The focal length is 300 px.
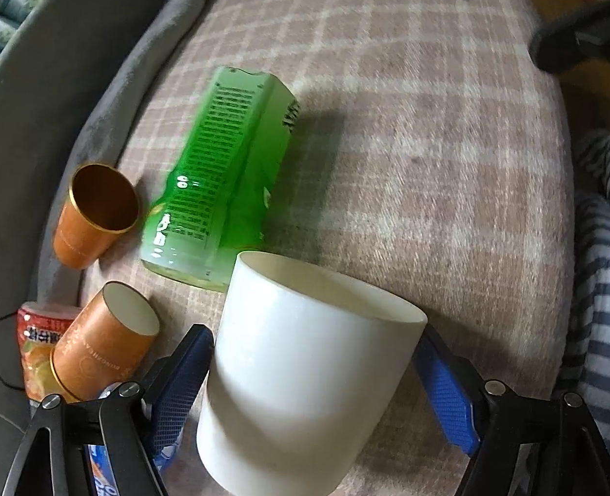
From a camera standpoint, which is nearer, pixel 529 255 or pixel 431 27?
pixel 529 255

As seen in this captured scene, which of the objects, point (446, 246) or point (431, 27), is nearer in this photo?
point (446, 246)

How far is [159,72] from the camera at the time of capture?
0.279 meters

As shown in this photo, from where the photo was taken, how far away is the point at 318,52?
189mm

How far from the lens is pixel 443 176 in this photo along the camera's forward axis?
0.141 meters

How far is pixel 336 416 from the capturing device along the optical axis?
7.5cm

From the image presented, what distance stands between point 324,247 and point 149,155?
196mm

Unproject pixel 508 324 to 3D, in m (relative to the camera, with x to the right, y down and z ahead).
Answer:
(0.096, 0.036, 0.115)

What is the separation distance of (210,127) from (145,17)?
0.327 meters

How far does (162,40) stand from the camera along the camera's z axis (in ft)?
0.822

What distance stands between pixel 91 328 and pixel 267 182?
0.147 metres

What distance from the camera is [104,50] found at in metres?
0.241

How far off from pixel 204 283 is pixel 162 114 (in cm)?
21.1

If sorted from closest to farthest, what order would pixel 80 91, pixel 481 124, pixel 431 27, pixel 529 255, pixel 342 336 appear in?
1. pixel 342 336
2. pixel 529 255
3. pixel 481 124
4. pixel 431 27
5. pixel 80 91

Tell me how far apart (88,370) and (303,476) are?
0.537 ft

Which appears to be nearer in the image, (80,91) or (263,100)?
(263,100)

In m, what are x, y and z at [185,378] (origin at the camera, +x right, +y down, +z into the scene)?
(-0.037, 0.040, 0.082)

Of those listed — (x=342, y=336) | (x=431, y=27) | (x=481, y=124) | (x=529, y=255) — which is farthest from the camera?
(x=431, y=27)

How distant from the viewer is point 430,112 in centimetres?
14.9

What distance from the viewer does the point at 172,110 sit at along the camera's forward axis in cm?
24.5

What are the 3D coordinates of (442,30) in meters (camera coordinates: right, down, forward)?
(0.096, -0.154, 0.154)

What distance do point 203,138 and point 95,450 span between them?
20.9cm

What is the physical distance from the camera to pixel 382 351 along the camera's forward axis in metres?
0.076
